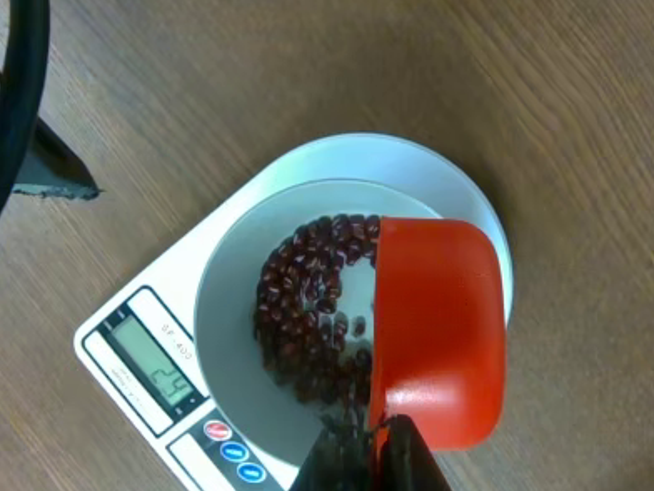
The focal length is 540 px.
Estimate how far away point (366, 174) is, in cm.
26.0
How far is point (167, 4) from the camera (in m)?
0.295
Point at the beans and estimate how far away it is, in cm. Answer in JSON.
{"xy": [309, 306], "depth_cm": 25.9}
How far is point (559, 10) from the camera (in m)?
0.288
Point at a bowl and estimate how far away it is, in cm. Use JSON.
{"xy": [242, 304], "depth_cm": 25.0}
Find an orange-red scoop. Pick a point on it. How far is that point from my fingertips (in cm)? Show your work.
Where the fingertips would meet: pixel (377, 441), depth: about 9.5 cm
Orange-red scoop: pixel (436, 331), depth: about 11.5 cm
Ahead = object depth - fingertip depth = 11.5 - 9.5 = 2.0 cm
Right of the fingertips: about 1.2 cm
Down from the fingertips: about -1.6 cm
Straight-line distance = sqrt(ahead^2 + right^2 + down^2) = sqrt(2.0^2 + 1.2^2 + (-1.6)^2) = 2.8 cm
